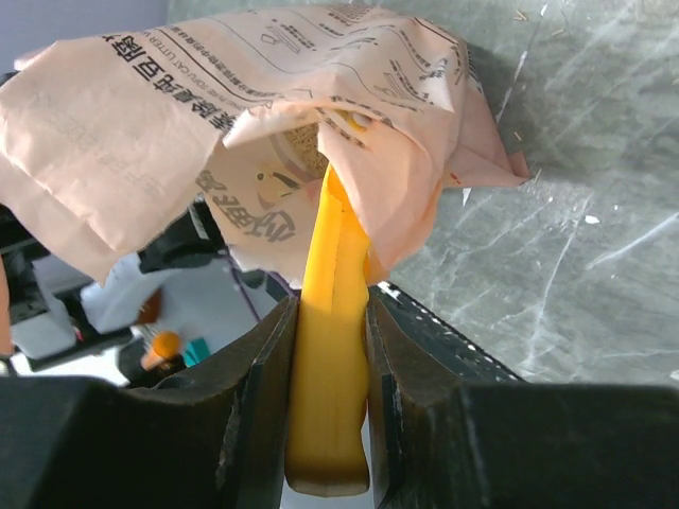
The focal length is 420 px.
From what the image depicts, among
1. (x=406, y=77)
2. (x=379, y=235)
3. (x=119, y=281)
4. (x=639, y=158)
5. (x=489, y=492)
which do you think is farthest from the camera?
(x=119, y=281)

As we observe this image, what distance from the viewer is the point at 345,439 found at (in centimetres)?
10.4

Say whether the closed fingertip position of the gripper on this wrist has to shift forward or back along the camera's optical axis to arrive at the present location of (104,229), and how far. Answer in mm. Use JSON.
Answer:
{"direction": "forward", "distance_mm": 31}

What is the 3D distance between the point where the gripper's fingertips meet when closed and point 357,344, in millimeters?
31

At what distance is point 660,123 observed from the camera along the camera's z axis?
228mm

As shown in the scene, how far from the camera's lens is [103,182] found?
0.601ft

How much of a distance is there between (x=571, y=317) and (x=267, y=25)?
0.888 feet

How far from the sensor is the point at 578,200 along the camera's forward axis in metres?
0.266

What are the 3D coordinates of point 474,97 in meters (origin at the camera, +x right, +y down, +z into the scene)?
(0.081, -0.099, 0.264)

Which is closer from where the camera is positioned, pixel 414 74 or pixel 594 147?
pixel 414 74

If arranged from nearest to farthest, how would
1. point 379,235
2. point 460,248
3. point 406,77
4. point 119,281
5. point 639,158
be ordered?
point 379,235 → point 406,77 → point 639,158 → point 460,248 → point 119,281

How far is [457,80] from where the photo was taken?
22.3 centimetres

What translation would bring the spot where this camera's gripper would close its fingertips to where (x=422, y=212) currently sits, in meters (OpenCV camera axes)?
(0.037, -0.035, 0.026)

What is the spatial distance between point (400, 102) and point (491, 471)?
0.591ft

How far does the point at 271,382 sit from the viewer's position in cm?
8.9

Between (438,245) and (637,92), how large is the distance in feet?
0.551

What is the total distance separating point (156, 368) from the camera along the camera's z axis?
783 millimetres

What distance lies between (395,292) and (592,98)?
22.0cm

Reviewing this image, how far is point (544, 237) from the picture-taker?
0.286 m

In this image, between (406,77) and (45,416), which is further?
(406,77)

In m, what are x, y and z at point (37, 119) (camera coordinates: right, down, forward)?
(-0.137, -0.059, 0.182)

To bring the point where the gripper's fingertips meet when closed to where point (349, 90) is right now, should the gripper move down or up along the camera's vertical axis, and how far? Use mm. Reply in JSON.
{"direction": "up", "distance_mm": 89}

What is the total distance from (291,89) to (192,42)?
71 millimetres

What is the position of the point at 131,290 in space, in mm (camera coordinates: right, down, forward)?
(-255, 44, 488)

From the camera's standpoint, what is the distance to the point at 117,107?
0.192 metres

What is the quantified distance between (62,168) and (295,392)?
15.0cm
